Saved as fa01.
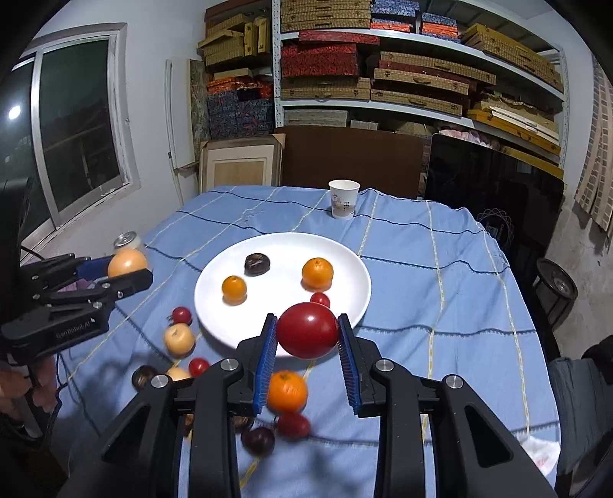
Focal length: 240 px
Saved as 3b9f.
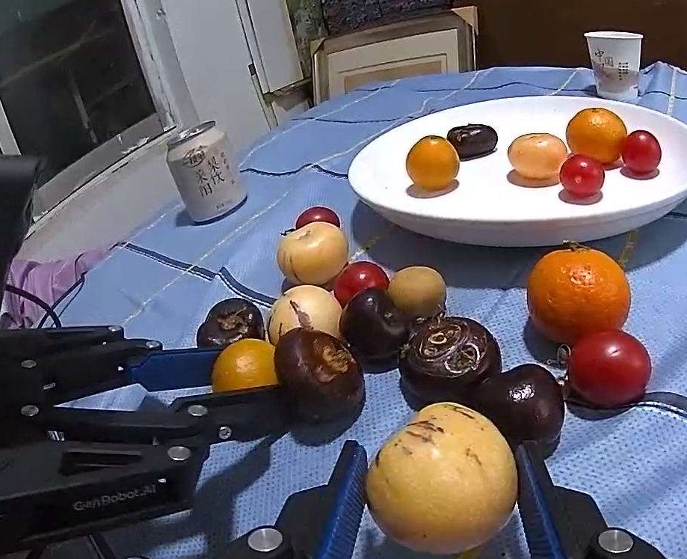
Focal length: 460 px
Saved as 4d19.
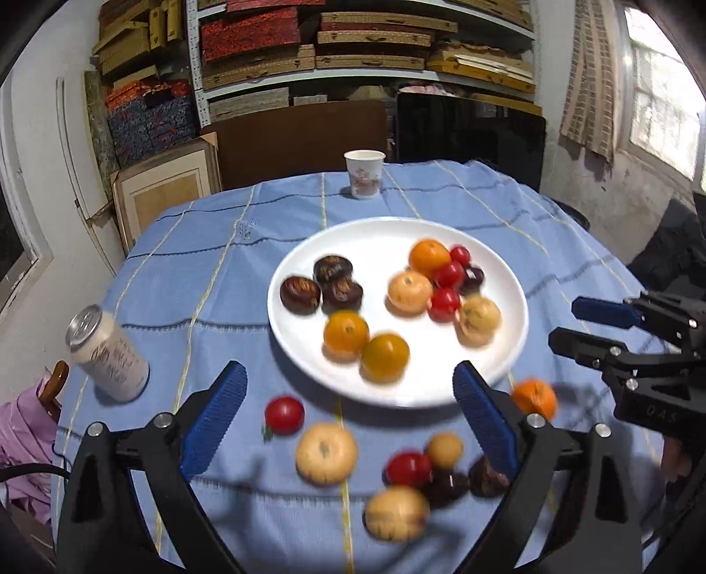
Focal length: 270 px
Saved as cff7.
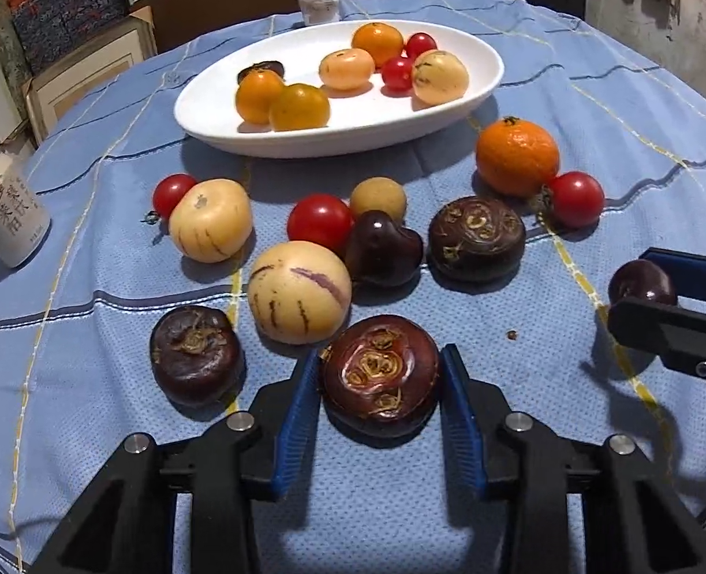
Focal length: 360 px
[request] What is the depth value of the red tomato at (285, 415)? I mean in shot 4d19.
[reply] It's about 17.7 cm away.
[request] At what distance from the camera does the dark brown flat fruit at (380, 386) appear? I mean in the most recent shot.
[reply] About 10.5 cm from the camera.
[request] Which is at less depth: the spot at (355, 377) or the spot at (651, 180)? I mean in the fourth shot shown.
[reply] the spot at (355, 377)
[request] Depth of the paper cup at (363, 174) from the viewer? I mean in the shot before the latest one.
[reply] 45.0 cm, roughly.
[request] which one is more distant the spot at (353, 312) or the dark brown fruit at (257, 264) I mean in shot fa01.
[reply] Probably the dark brown fruit at (257, 264).
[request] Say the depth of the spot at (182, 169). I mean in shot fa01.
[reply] I'd estimate 141.7 cm.
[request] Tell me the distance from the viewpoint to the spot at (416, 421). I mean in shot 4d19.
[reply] It's about 18.9 cm away.
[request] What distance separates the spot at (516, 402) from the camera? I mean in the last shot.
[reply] Close to 11.4 cm.
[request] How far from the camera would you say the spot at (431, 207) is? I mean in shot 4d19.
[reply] The depth is 45.6 cm.
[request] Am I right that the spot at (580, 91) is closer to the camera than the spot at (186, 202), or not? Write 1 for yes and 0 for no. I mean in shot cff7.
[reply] 0
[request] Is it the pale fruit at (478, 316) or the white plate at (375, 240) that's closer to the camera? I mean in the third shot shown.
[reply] Looks like the pale fruit.
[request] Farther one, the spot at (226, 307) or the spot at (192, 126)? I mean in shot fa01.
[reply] The spot at (192, 126) is deeper.
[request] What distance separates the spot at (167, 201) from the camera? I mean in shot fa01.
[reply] Approximately 137.5 cm.
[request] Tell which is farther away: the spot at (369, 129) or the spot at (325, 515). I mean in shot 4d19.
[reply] The spot at (369, 129) is further away.
